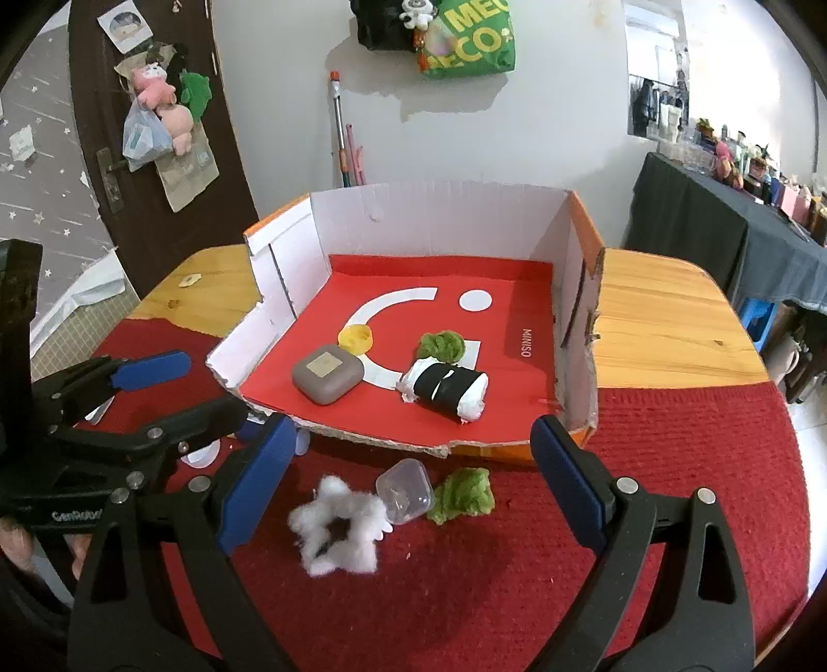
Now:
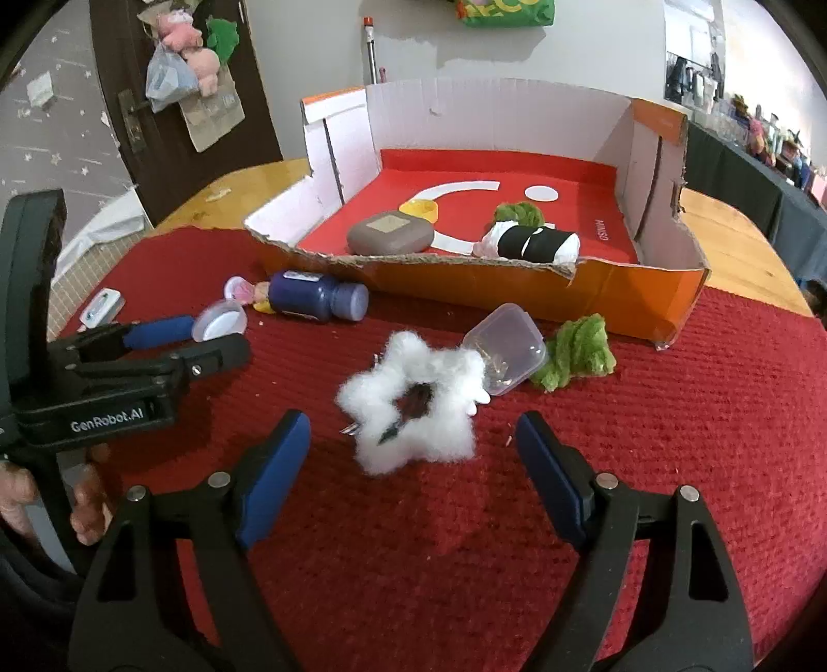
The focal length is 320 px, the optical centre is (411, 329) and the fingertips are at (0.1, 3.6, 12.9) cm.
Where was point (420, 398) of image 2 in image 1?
[343, 526]
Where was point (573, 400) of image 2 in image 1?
[463, 526]
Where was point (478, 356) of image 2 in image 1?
[380, 502]
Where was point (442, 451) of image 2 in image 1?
[355, 566]
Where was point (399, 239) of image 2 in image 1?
[332, 381]
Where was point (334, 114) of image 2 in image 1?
[279, 235]
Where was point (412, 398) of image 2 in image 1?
[338, 525]
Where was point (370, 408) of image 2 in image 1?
[309, 531]
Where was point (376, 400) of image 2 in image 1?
[313, 525]
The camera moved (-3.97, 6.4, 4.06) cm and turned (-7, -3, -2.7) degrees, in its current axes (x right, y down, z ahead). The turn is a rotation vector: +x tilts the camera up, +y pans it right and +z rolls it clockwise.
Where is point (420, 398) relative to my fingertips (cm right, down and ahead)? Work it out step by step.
In image 1: (343, 526)
Lens distortion: too large to triangulate
Depth ≈ 13.3 cm
Right of the camera = (x - centre x) × depth / focal length = (420 - 411) × 13.3 / 320 = 0.4 cm
Down from the camera = (y - centre y) × depth / focal length = (398 - 329) × 13.3 / 320 = 2.9 cm
From the fingertips = (right, down, depth) - fingertips = (0.4, 2.9, 13.3) - (0.1, 3.6, 12.9) = (0.3, -0.7, 0.4) cm
Between the fingers? maybe
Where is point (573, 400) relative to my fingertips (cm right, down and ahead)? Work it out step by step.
In image 1: (463, 526)
Lens distortion: too large to triangulate
Depth ≈ 12.9 cm
Right of the camera ≈ 7.4 cm
Down from the camera ≈ 3.2 cm
From the fingertips = (right, down, depth) - fingertips = (7.4, 3.2, 12.9) - (0.1, 3.6, 12.9) = (7.3, -0.4, 0.0) cm
Between the fingers? no
